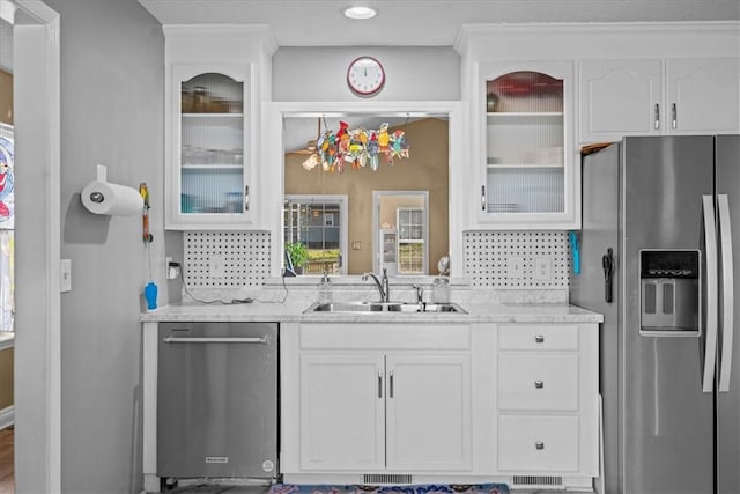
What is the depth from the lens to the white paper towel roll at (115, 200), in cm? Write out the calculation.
Edge pixels: (80, 195), (143, 202)
Actual span across the line of sight ≈ 23.8 cm
Apparent span = √((143 − 80)² + (202 − 195)²) = 63 px
Focal length ≈ 610 px
Depth = focal length × actual span / apparent span = 610 × 23.8 / 63 = 230.4 cm
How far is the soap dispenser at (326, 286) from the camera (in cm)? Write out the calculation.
Edge pixels: (325, 272), (325, 304)
Actual span across the line of sight ≈ 17.6 cm
Apparent span = 304 − 272 = 32 px
Depth = focal length × actual span / apparent span = 610 × 17.6 / 32 = 335.5 cm
